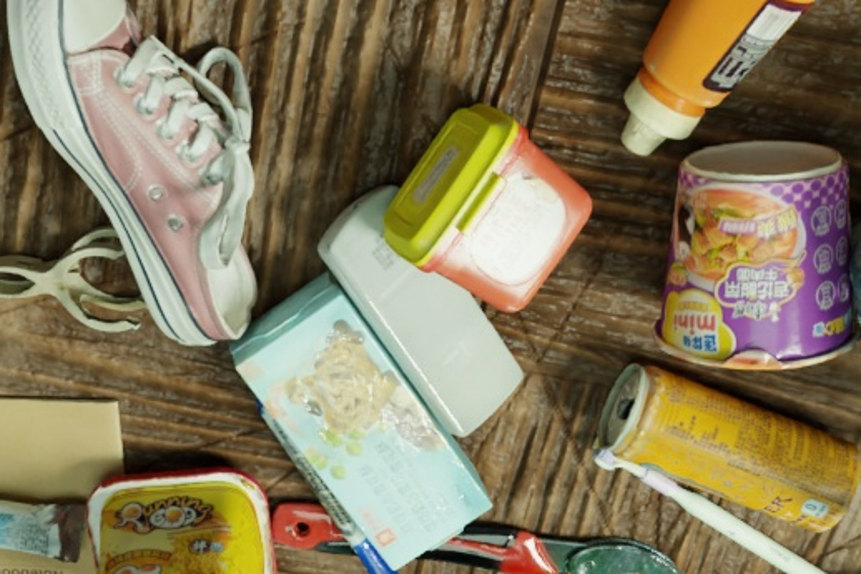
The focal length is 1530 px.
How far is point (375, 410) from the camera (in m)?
0.881
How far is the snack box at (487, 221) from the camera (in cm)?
81.4
